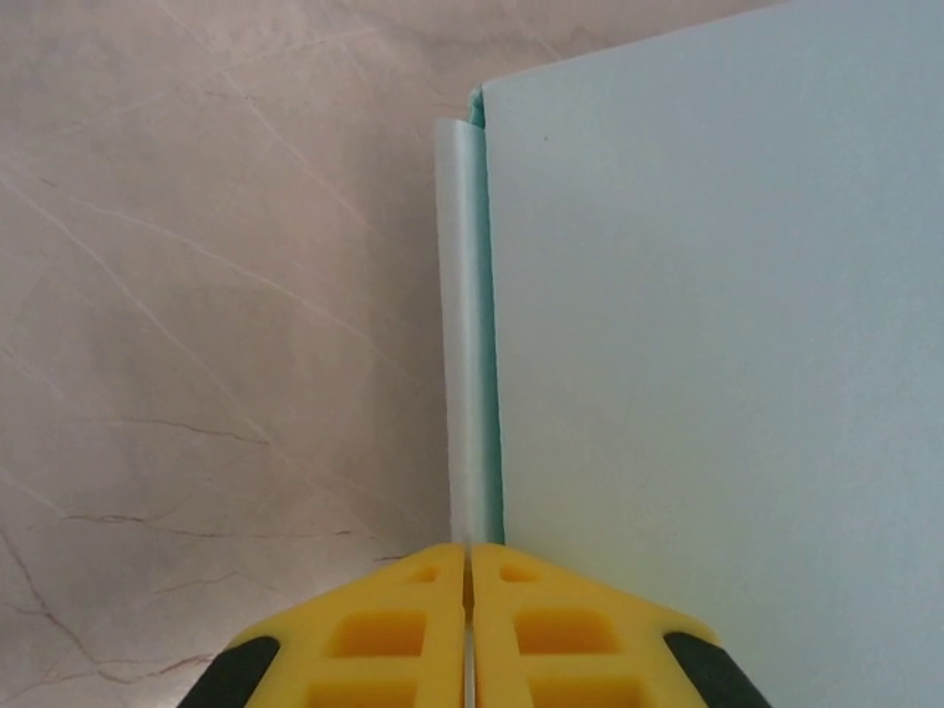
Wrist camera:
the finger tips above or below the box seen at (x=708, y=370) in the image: below
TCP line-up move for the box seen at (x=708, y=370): right: 0.033 m; up: 0.035 m
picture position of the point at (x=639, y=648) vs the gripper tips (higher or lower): lower
